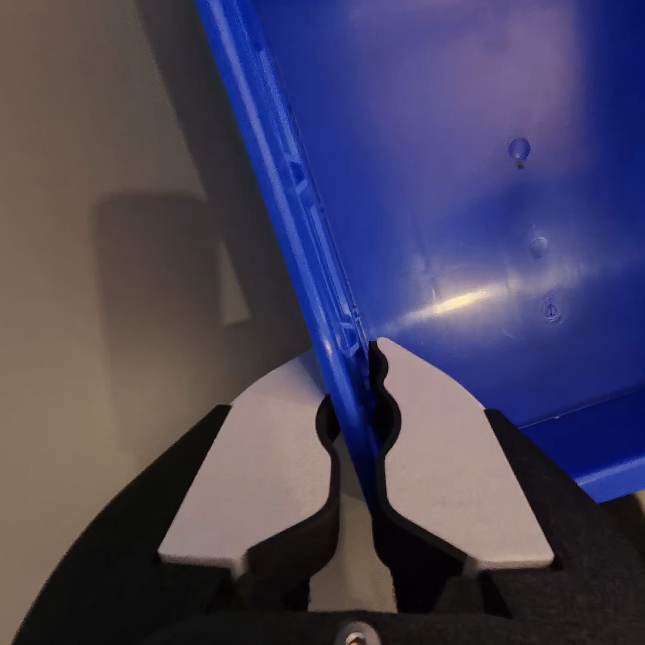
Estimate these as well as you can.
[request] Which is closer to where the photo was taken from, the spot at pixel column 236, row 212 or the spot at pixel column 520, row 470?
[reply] spot at pixel column 520, row 470
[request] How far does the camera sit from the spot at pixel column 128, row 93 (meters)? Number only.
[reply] 0.187
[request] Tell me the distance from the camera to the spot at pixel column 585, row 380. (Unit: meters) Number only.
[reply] 0.177
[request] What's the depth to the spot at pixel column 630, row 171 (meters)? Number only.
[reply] 0.170
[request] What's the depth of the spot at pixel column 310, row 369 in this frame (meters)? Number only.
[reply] 0.110
